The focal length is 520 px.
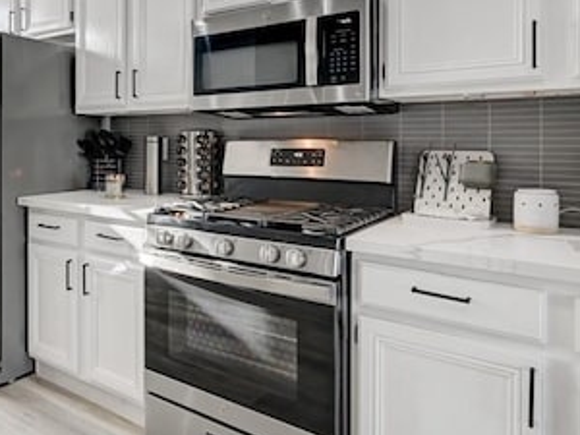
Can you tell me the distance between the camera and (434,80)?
1939 mm

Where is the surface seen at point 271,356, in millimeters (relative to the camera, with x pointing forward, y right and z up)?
(1913, -84, -465)

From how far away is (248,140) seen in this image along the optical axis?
104 inches

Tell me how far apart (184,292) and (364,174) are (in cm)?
91

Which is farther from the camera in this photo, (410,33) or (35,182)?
(35,182)

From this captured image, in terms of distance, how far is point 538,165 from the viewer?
215cm

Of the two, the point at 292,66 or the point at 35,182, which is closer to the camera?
the point at 292,66

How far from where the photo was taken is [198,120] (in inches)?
110

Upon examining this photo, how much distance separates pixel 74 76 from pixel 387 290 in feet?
6.79

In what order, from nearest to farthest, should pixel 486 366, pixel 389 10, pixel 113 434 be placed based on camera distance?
1. pixel 486 366
2. pixel 389 10
3. pixel 113 434

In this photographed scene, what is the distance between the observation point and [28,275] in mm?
2603

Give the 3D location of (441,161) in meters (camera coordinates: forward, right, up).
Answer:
(2.23, 0.56, 0.24)

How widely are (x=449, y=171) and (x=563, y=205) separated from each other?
14.5 inches

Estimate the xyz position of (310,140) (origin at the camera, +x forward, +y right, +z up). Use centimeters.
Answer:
(245, 8, 36)

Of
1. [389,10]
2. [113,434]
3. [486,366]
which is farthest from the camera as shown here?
[113,434]

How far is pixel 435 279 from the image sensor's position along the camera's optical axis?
1685 millimetres

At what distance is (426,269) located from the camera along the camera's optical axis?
1.70 m

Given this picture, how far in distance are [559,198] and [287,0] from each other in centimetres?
121

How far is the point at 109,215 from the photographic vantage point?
2244mm

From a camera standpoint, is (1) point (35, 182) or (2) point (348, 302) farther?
(1) point (35, 182)

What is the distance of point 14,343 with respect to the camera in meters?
2.61

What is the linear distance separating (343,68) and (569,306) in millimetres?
1009

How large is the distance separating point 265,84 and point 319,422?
125 centimetres
